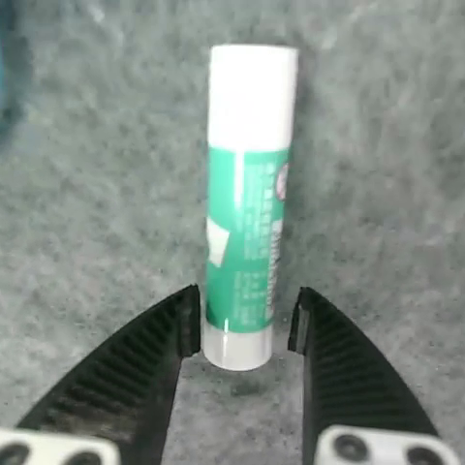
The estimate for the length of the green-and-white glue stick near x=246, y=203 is 80 mm.
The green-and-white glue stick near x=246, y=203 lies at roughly 101 mm from the camera.
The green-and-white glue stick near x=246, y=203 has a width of 19 mm.
